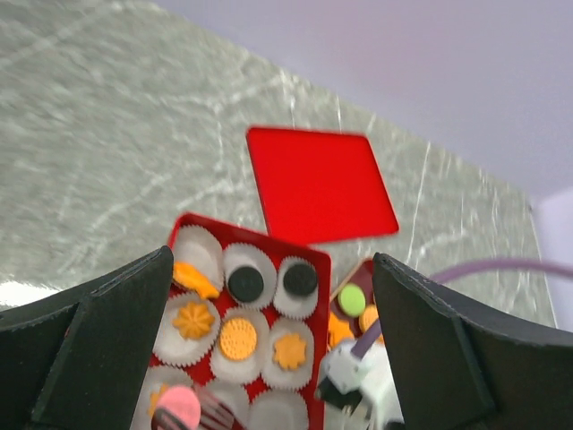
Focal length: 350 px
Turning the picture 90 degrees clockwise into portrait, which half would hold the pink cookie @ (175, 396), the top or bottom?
Top
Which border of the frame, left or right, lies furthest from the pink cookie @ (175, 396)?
Right
